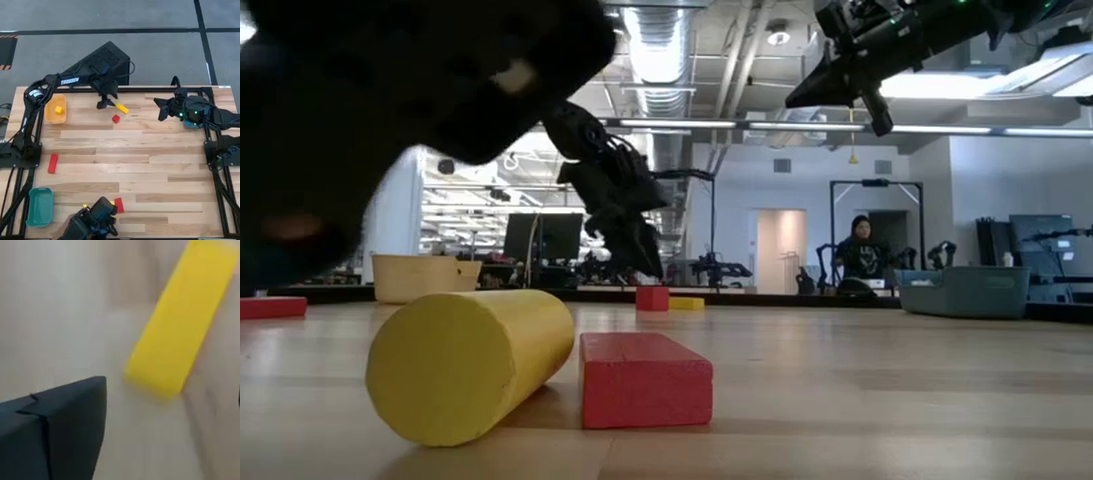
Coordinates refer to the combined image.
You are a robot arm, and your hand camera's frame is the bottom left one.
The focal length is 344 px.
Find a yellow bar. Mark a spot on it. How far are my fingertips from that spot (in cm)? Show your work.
Where the fingertips would meet: at (173, 392), depth ≈ 11.0 cm
Yellow bar: at (183, 312), depth ≈ 14.3 cm
Forward = object depth - fingertip depth = 14.3 - 11.0 = 3.3 cm
Right of the fingertips ≈ 0.7 cm
Down from the fingertips ≈ -2.7 cm
Total distance = √(forward² + right² + down²) = √(3.3² + 0.7² + (-2.7)²) = 4.3 cm
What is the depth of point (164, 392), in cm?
13.8
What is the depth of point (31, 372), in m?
0.148
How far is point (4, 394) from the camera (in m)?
0.144
